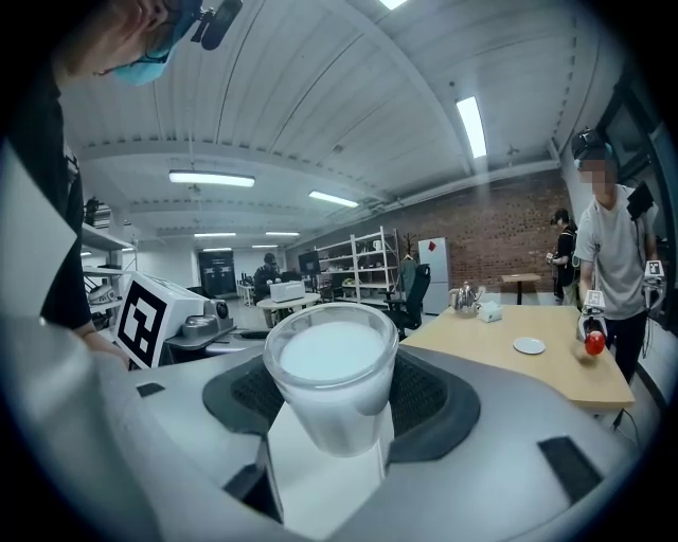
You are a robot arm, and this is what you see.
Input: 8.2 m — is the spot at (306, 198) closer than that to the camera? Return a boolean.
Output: True
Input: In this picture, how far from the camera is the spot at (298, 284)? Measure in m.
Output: I'd estimate 2.31 m.
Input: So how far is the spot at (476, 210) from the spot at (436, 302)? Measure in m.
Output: That's roughly 1.99 m.
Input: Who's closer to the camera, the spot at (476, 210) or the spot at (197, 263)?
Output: It looks like the spot at (476, 210) is nearer.
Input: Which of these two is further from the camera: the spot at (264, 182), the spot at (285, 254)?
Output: the spot at (285, 254)
